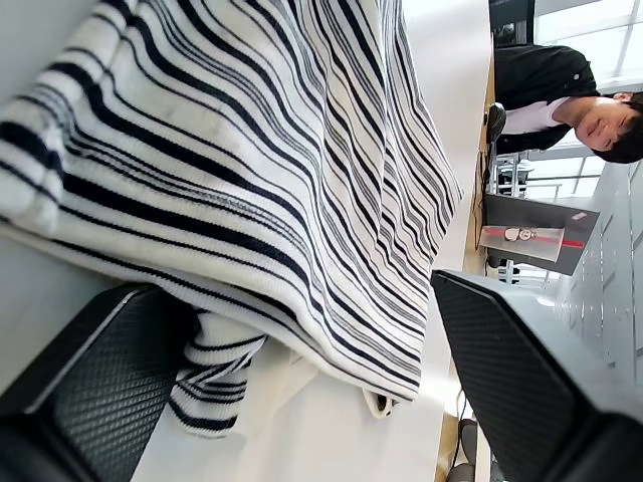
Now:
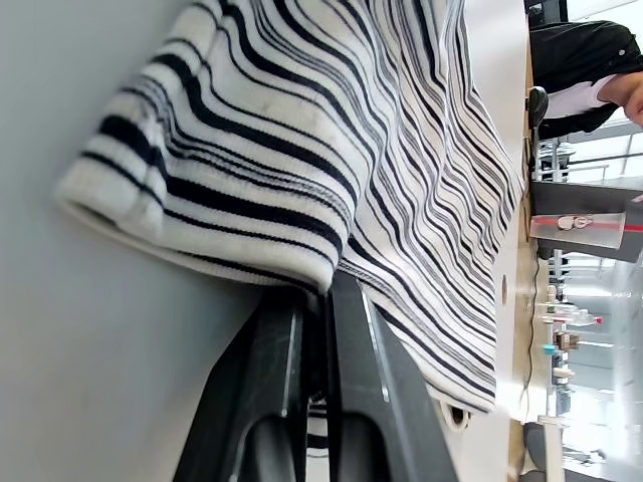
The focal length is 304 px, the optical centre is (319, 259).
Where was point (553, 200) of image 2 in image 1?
[502, 212]
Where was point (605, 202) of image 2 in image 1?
[547, 217]
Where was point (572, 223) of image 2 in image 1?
[517, 235]
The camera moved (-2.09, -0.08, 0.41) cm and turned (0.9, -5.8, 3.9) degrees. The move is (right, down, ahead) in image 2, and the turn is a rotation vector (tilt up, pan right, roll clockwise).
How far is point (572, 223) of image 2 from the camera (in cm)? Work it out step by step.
In image 1: (517, 235)
Lens distortion: small
Corrected for the turn = (517, 235) rotated by (-0.9, 5.8, -3.9) degrees = (562, 223)
Shift in x = 562 − 572 = -10 px
Pixels from centre = 562 − 319 = 243 px
Depth = (focal length × move right − pixels from centre × move ahead) / shift = (304 × (-2.09) − 243 × 0.41) / (-10) = (-635.36 − 99.63) / (-10) = -734.99 / (-10) = 73.5 cm
